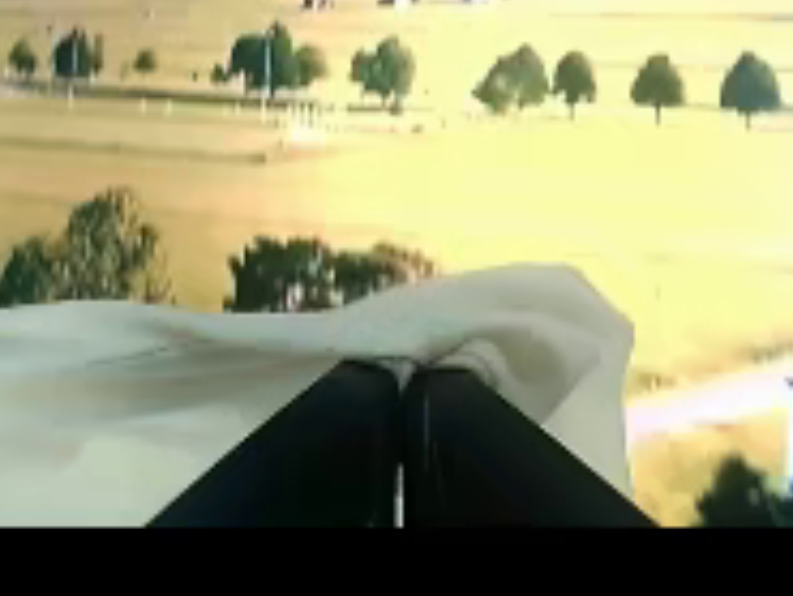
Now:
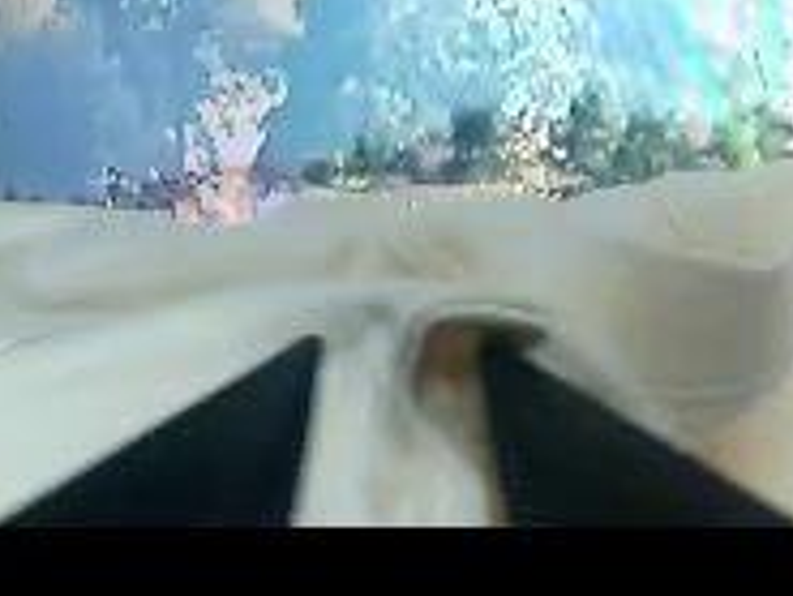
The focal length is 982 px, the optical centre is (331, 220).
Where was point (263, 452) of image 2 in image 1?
on the gripper
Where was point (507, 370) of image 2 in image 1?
on the gripper
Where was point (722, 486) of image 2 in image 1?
on the gripper
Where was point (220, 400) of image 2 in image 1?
on the gripper
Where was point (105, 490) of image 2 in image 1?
on the gripper
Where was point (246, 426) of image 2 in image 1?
on the gripper
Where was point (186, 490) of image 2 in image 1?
on the gripper
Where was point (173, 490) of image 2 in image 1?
on the gripper
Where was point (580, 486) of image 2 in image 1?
on the gripper
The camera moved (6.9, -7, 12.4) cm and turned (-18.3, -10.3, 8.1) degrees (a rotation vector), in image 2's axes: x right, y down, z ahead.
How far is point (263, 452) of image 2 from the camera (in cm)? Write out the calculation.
Match in image 1: it moves with the camera, so can't triangulate
Estimated depth ≈ 12.2 cm
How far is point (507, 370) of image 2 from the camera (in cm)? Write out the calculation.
Match in image 1: it moves with the camera, so can't triangulate
Estimated depth ≈ 14.7 cm
